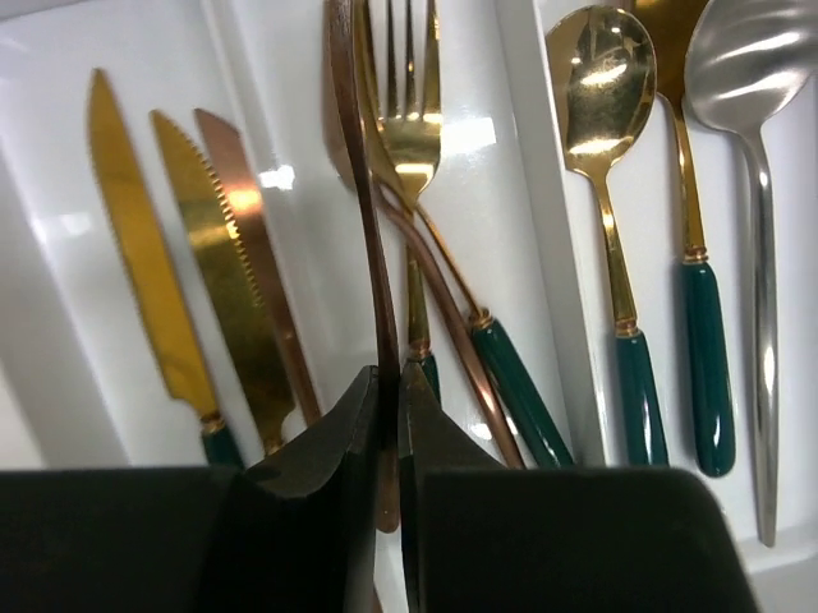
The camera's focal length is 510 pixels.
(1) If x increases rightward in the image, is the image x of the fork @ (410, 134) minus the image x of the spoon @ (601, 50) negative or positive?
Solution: negative
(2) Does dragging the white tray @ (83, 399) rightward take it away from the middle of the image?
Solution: no
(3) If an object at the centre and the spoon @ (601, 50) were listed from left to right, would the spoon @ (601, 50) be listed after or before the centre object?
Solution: after
